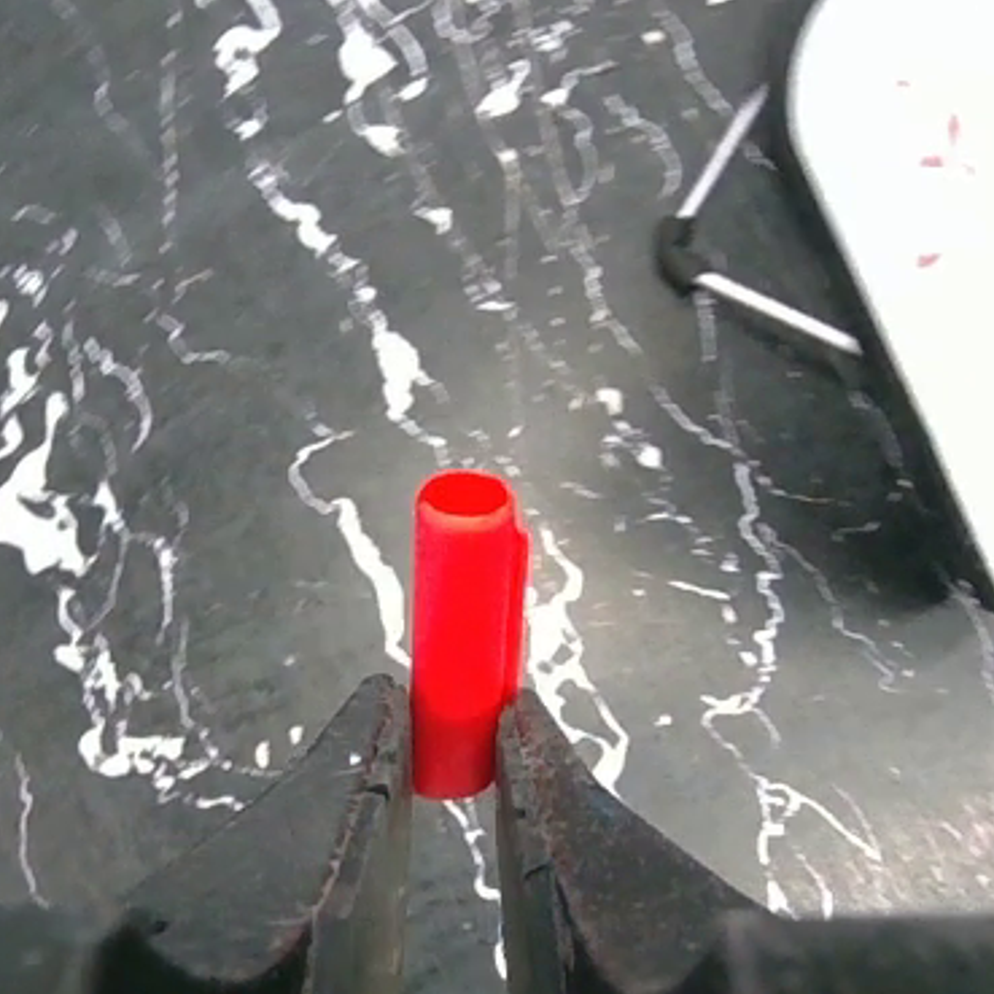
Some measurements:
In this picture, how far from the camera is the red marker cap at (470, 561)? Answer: About 0.125 m.
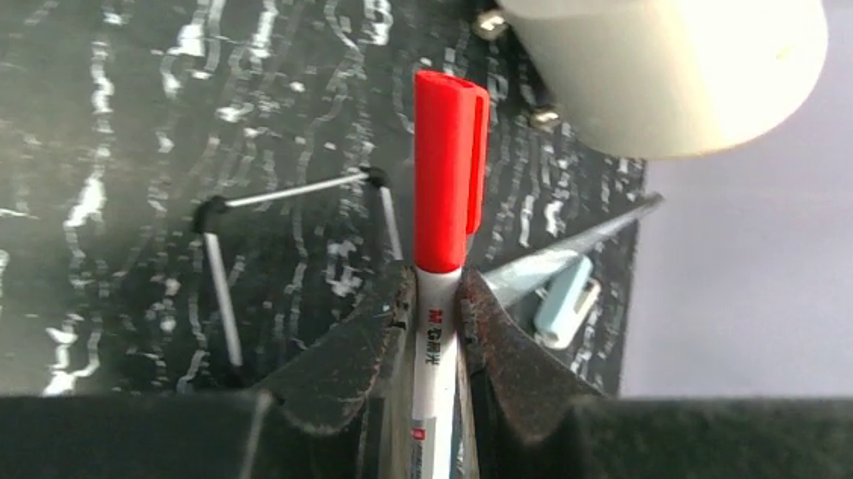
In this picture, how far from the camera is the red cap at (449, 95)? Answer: About 0.121 m.
